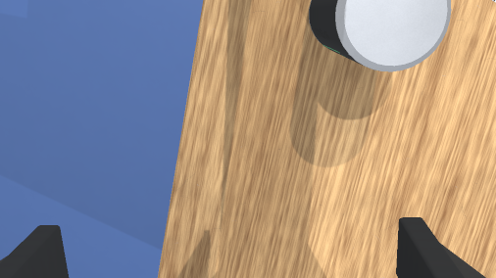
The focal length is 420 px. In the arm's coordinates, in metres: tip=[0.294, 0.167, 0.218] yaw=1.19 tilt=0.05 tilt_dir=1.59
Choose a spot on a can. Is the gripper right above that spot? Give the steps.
Can: at (382, 12)
Where the gripper would land: (244, 70)
Gap right in the image ~ 0.081 m
Gap up in the image ~ 0.046 m
Image right, in the arm's axes = (cos(yaw), sin(yaw)) = (cos(1.19), sin(1.19)) = (0.372, 0.928)
Image up, in the arm's axes = (-sin(yaw), cos(yaw)) = (-0.928, 0.372)
Move = gap right * image right + gap up * image up = 0.081 * (0.372, 0.928) + 0.046 * (-0.928, 0.372) = (-0.013, 0.092) m
New position = tip + move = (0.294, 0.167) + (-0.013, 0.092) = (0.281, 0.259) m
Length of the move = sqrt((-0.013)**2 + 0.092**2) = 0.093 m
Lined up (within 0.02 m)? 0.093 >= 0.02, so no
